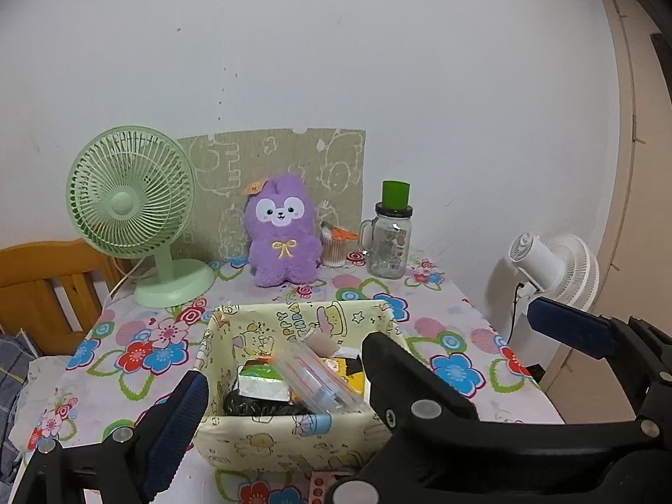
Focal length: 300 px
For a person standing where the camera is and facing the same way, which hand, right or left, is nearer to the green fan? left
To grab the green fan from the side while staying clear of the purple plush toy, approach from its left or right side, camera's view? left
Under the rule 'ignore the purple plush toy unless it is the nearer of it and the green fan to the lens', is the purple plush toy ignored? yes
